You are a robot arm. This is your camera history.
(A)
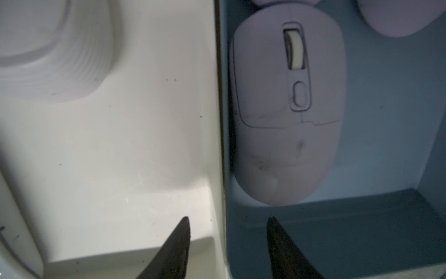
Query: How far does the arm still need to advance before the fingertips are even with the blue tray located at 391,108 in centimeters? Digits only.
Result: 5.2
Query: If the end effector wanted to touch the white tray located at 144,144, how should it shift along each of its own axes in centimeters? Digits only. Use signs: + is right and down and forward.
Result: (-5.4, -3.8, 2.7)
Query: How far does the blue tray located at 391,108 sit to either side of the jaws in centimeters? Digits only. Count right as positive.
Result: 12.3
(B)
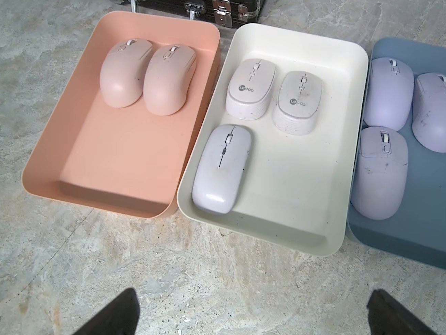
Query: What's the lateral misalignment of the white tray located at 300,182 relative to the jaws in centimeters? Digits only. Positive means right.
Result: 6.7
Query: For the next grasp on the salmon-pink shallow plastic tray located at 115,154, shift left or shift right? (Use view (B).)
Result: left
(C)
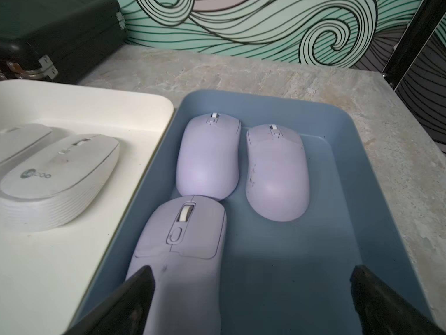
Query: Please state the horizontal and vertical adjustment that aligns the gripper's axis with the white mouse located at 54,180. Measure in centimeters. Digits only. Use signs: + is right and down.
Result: (-14.3, -1.5)
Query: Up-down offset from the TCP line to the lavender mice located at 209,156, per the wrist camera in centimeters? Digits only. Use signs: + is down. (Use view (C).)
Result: -1.6
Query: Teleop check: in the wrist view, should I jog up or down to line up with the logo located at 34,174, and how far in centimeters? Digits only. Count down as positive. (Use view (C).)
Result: -1.9
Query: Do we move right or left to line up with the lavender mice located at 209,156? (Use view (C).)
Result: left
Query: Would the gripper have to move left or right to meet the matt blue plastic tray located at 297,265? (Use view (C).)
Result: right
